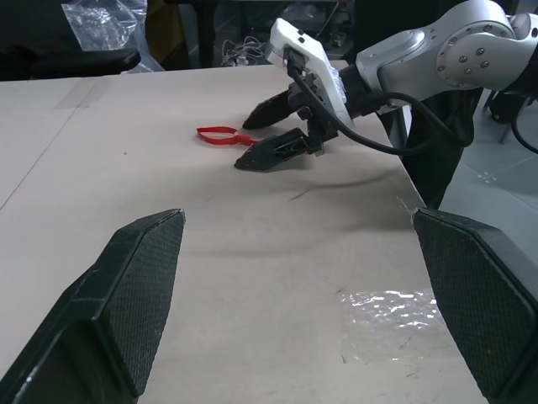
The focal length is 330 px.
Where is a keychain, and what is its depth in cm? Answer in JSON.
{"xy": [220, 135], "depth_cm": 38.4}
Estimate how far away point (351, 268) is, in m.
0.238
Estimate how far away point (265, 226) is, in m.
0.273
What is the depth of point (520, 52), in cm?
24.6
